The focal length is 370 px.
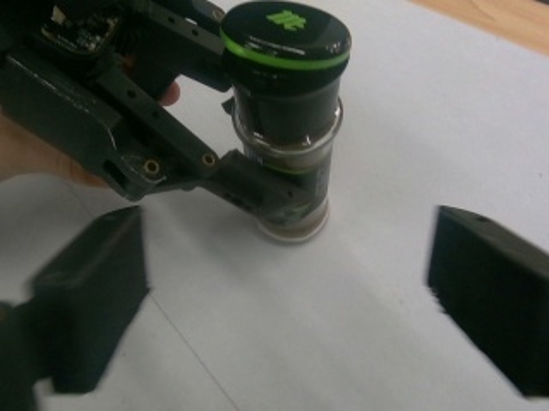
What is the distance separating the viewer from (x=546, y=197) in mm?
208

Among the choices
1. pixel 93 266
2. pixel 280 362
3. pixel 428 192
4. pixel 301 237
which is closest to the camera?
pixel 93 266

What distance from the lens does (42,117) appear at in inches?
4.28

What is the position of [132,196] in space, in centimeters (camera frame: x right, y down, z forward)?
(-4.7, -0.3, 12.2)

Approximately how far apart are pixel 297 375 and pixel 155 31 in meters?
0.154

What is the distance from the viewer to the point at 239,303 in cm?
18.2

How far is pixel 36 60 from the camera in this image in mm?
100

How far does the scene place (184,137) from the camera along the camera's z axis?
4.97 inches

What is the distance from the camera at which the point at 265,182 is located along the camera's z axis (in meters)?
0.142

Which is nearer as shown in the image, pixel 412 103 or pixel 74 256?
pixel 74 256

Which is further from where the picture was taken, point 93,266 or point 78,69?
point 78,69

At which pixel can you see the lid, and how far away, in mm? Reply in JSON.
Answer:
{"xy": [285, 33], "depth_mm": 107}

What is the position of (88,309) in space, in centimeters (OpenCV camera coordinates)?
(-3.3, 1.8, 6.4)

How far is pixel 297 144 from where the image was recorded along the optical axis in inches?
5.22

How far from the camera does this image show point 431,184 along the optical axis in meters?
0.216

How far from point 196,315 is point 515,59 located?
0.273 metres

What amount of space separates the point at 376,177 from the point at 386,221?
0.030 metres

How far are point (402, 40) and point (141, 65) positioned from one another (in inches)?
8.32
